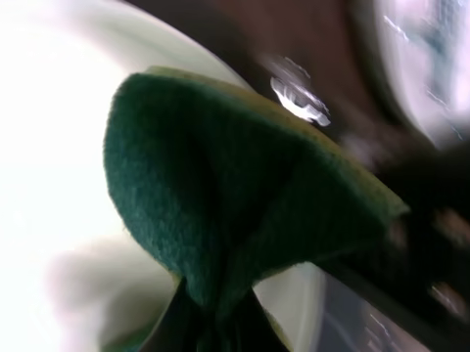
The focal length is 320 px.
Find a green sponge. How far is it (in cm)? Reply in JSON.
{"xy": [245, 199], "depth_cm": 8.7}
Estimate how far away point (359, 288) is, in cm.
11.3
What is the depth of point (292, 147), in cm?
8.9
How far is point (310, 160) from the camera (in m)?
0.087
